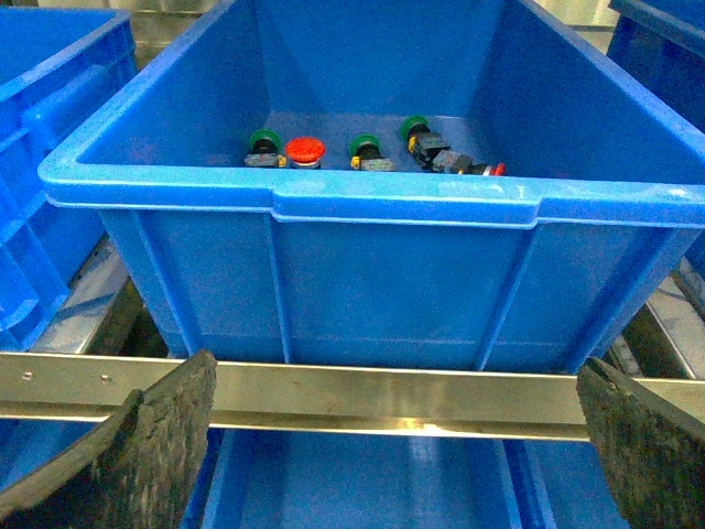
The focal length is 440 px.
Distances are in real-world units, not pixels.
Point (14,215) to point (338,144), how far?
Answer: About 0.367 meters.
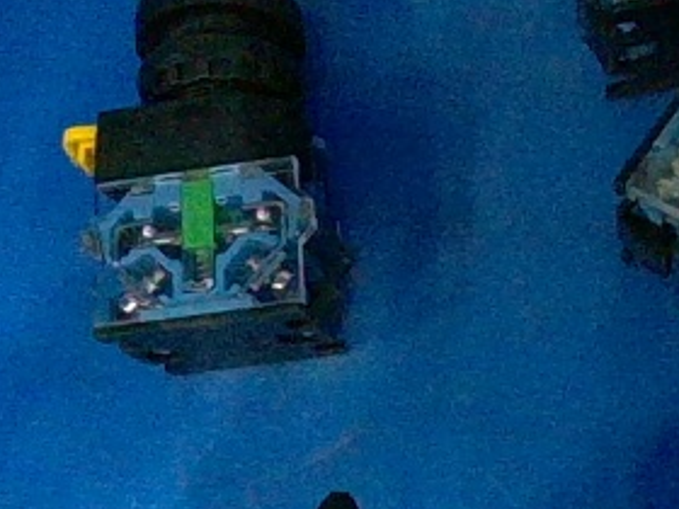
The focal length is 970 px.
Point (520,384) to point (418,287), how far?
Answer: About 0.025 meters.
